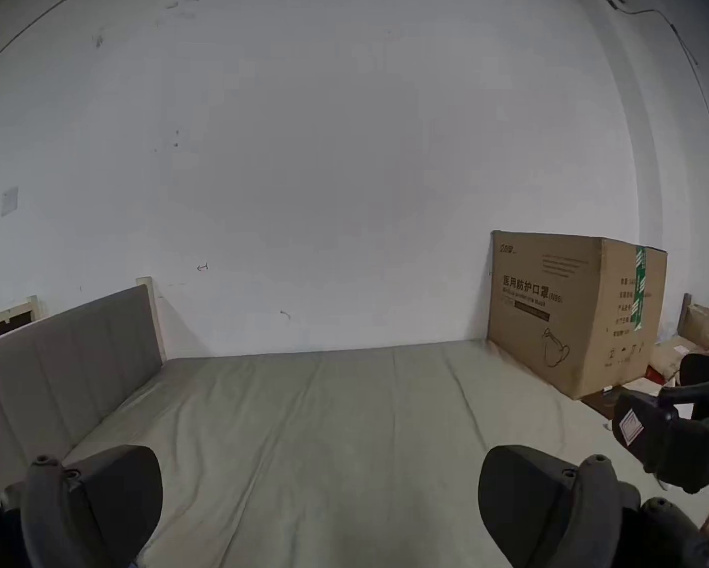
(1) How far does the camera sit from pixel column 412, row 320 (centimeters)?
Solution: About 122.0 centimeters.
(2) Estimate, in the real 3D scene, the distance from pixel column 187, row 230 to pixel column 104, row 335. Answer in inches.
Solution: Estimated: 21.3 inches.
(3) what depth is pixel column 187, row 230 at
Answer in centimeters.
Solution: The depth is 103.2 centimeters.
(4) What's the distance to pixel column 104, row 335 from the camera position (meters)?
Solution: 0.667 meters or so.
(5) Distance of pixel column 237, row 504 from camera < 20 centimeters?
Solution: No
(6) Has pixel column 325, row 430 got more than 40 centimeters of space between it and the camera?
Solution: Yes
